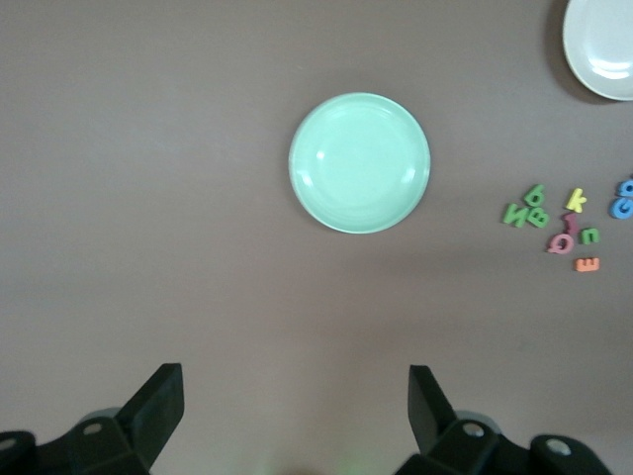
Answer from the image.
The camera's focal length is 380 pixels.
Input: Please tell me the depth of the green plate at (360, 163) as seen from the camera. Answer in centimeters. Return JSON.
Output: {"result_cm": 57.6}
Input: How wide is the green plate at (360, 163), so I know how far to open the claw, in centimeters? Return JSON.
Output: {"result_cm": 20.4}
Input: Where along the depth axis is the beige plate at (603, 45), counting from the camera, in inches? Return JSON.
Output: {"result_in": 21.3}
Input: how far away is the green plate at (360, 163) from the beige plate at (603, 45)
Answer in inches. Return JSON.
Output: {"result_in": 15.0}
